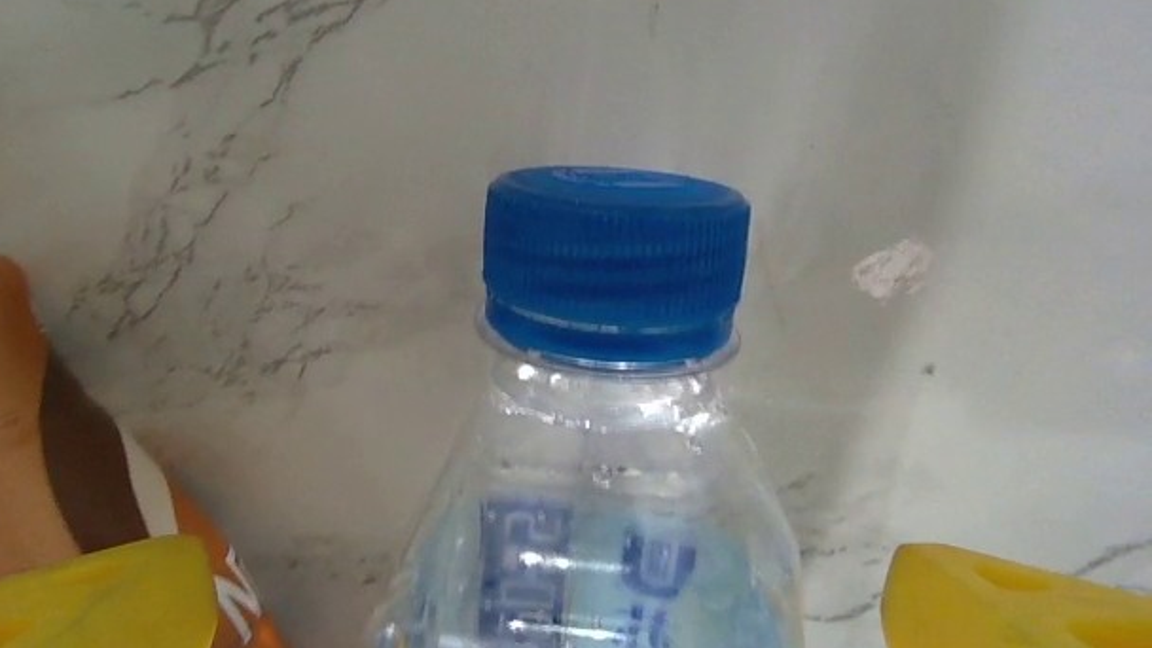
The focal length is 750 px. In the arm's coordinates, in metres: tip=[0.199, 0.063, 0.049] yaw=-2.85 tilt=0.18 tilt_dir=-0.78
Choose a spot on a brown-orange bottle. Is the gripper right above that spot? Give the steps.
Brown-orange bottle: at (54, 457)
Going straight down, the gripper lands at: (559, 510)
Offset right in the image ≈ -0.073 m
Offset up in the image ≈ 0.007 m
Image right, in the arm's axes = (cos(yaw), sin(yaw)) = (cos(-2.85), sin(-2.85)) = (-0.958, -0.287)
Image up, in the arm's axes = (-sin(yaw), cos(yaw)) = (0.287, -0.958)
Move = offset right × image right + offset up × image up = -0.073 × (-0.958, -0.287) + 0.007 × (0.287, -0.958) = (0.072, 0.014) m
New position = tip + move = (0.199, 0.063) + (0.072, 0.014) = (0.271, 0.077) m
Distance to move = √(0.072² + 0.014²) = 0.073 m
Lined up (within 0.02 m)? 0.073 ≥ 0.02, so no
